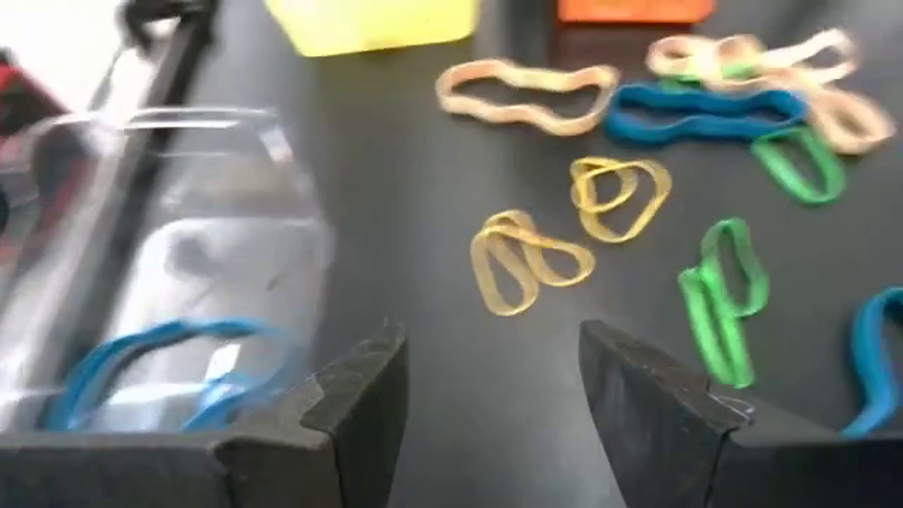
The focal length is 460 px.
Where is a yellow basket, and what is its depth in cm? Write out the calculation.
Position in the image: (333, 27)
Edge pixels: (284, 28), (473, 28)
Apparent size = 473 - 284 = 189 px
Actual size ≈ 17.3 cm
Depth = focal length · actual size / apparent size = 460 · 17.3 / 189 = 42.1 cm
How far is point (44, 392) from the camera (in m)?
0.29
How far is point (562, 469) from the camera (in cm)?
26.8
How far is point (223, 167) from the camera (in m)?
0.39
